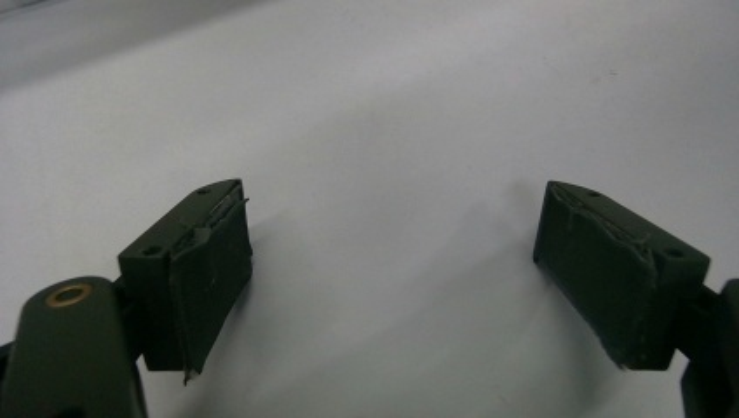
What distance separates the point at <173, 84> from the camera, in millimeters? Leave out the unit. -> 133
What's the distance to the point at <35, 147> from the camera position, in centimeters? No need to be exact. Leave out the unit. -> 12
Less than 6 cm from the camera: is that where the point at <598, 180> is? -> No
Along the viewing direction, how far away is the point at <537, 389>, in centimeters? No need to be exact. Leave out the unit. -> 9
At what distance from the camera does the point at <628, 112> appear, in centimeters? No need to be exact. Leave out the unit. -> 13
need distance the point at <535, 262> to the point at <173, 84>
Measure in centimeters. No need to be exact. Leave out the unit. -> 13
